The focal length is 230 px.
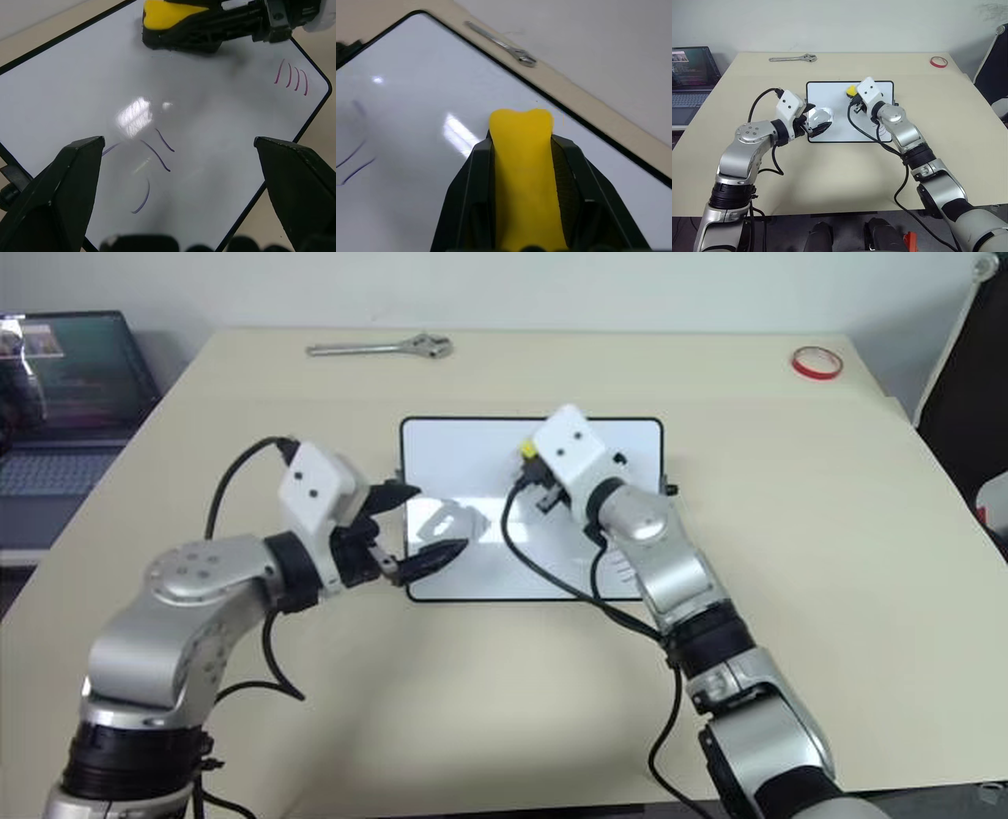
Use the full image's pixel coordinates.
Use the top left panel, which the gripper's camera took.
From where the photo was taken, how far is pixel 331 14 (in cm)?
14.5

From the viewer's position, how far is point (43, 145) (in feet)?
0.481

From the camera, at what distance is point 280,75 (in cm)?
24.1

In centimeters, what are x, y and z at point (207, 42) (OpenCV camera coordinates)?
(3.0, -6.2, 17.1)

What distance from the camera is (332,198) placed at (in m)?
0.062

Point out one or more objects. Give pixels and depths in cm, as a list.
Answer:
- faint dark sketch (154, 151): 17.6 cm

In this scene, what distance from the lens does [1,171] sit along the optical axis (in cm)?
12.8

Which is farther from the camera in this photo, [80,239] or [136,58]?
[136,58]

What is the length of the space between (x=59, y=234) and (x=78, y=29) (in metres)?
0.165

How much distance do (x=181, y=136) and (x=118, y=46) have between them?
0.090m

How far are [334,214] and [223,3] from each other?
0.197 meters

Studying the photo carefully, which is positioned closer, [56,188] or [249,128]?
[56,188]

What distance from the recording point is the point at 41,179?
2.50 inches

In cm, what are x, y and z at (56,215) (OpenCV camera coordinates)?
(-3.0, 2.4, 6.0)

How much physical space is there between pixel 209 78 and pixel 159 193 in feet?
0.358

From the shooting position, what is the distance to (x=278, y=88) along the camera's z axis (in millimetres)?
235

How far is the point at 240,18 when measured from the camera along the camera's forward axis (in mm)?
152

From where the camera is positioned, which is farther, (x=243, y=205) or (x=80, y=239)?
(x=243, y=205)
